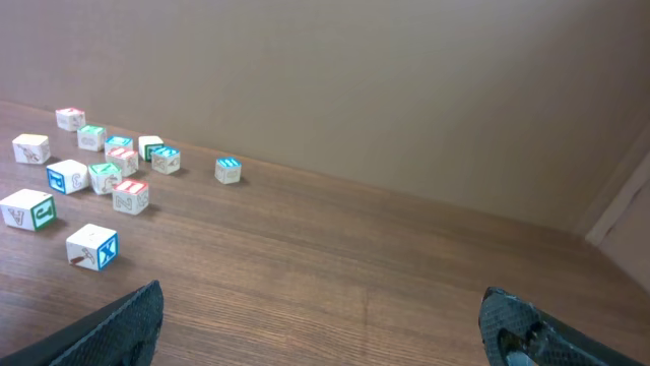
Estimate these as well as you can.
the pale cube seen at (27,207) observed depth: 32.9 cm
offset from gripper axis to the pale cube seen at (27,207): 29.9 cm left, 8.9 cm down
